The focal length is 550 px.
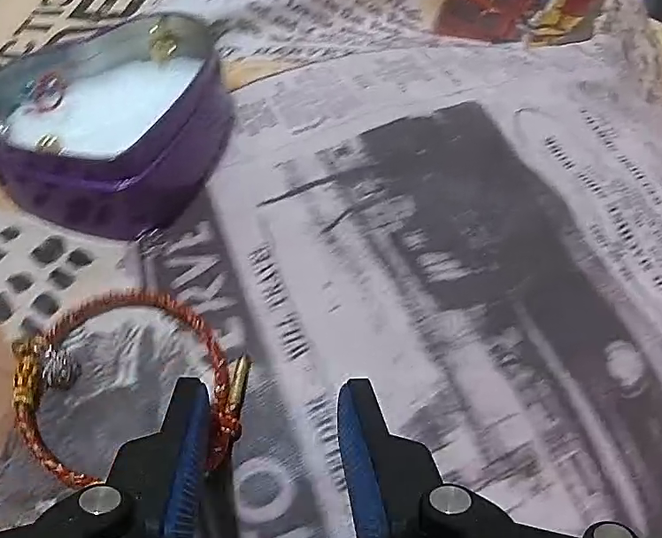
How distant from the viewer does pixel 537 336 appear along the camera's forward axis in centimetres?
14.4

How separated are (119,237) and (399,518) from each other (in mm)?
129

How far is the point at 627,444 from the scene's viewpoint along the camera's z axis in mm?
123

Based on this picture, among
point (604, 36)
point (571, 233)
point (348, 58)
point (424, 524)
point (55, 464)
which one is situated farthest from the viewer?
point (604, 36)

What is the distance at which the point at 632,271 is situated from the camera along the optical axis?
16.2 centimetres

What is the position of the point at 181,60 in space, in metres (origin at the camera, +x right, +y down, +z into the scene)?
(-0.058, -0.084, 0.202)

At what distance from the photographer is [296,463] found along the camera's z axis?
0.399 ft

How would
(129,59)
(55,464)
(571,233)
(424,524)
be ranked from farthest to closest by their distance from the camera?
(129,59) > (571,233) > (55,464) > (424,524)

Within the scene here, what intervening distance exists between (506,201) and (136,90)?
0.139m

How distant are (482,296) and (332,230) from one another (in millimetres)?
51

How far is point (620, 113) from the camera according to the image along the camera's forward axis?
0.736ft

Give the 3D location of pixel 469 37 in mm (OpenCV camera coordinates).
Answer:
(79, -127, 278)

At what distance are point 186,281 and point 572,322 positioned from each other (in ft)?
0.372

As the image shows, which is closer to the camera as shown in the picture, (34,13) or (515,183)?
(515,183)

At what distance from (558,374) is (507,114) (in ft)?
0.374

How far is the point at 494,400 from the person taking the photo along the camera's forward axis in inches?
5.17

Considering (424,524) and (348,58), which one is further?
(348,58)

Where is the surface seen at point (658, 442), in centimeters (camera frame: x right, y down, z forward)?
(9.0, 4.6, 12.3)

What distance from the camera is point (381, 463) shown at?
0.296ft

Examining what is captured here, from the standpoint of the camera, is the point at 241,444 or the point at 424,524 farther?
the point at 241,444

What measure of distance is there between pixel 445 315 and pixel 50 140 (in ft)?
0.461

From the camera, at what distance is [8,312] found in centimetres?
14.8

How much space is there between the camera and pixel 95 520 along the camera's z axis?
0.068 meters
